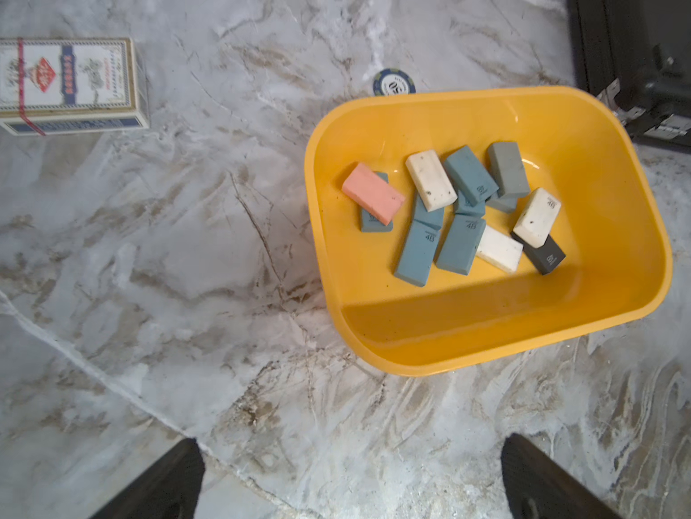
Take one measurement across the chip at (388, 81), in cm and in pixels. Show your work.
Physical span: about 3.6 cm
Opposite edges: (373, 83), (411, 80)
Apparent span = sqrt((411 - 373)^2 + (83 - 80)^2) = 38 px
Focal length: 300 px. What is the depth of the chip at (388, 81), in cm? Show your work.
Depth = focal length * physical span / apparent span = 300 * 3.6 / 38 = 28.4 cm
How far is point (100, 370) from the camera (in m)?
0.195
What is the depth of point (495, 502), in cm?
22.1
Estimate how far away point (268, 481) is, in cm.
19.9
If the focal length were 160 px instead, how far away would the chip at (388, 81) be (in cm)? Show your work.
Depth = focal length * physical span / apparent span = 160 * 3.6 / 38 = 15.2 cm
